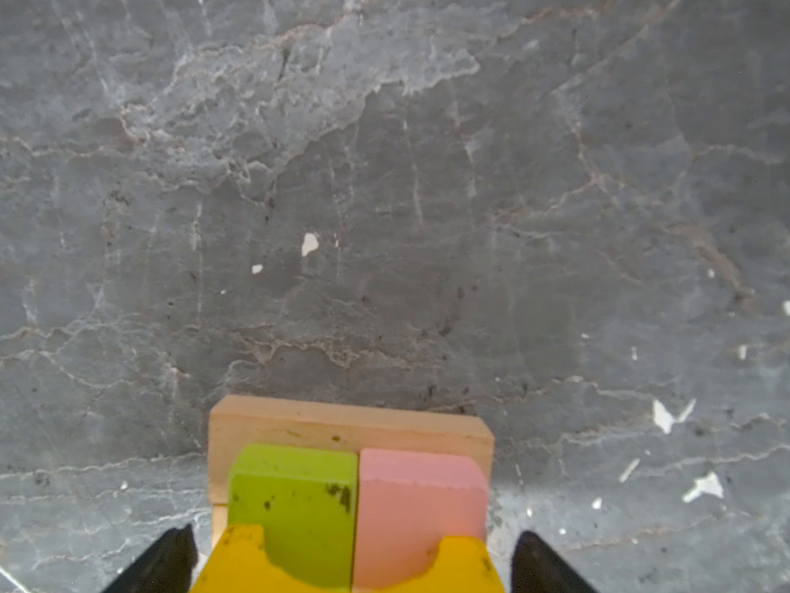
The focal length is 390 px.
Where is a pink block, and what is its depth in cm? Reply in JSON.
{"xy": [420, 492], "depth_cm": 8.7}
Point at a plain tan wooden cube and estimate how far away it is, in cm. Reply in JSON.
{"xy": [246, 420], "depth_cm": 10.3}
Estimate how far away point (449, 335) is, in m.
0.111
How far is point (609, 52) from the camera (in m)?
0.100
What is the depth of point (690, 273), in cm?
10.6
